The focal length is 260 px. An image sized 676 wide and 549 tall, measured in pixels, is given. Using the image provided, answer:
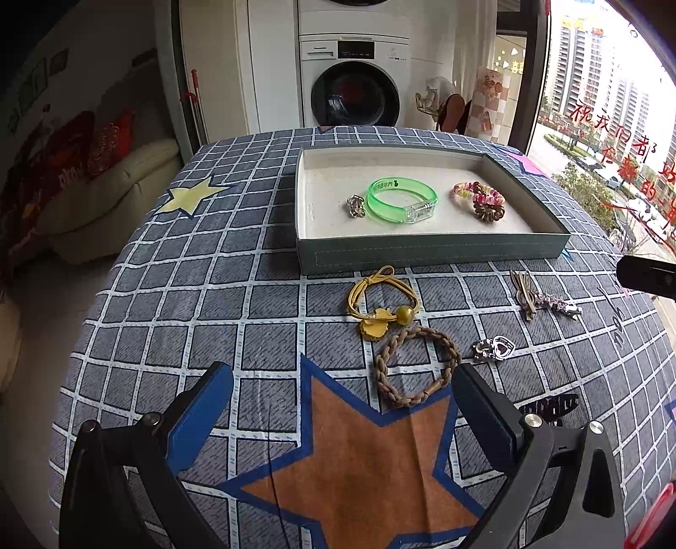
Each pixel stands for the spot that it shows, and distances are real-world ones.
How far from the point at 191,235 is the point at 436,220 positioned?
0.264 meters

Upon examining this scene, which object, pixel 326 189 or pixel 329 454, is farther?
pixel 326 189

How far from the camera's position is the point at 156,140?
0.877 m

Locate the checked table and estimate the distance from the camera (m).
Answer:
[219,296], 0.195 m

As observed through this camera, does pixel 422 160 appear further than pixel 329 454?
Yes

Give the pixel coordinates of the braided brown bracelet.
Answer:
(416, 365)

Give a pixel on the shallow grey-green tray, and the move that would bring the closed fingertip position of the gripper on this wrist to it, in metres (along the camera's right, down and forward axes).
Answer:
(431, 251), offset (0.073, -0.065, 0.069)

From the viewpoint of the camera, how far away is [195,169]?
376mm

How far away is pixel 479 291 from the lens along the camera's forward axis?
0.636 ft

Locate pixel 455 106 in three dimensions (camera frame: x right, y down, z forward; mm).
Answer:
(566, -904, 965)

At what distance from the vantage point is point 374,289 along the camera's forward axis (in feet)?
0.648

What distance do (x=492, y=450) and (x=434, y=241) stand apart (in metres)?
0.158

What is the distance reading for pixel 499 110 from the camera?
0.795 metres

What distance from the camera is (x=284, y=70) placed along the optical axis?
100.9cm

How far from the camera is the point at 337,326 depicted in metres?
0.176

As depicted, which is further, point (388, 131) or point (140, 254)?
point (388, 131)

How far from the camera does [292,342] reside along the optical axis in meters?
0.168

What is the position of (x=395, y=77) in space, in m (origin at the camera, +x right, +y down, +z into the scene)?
(0.300, -1.158, 1.058)

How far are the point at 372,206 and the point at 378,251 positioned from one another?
0.080 meters

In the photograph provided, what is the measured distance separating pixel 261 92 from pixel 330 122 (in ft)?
1.447
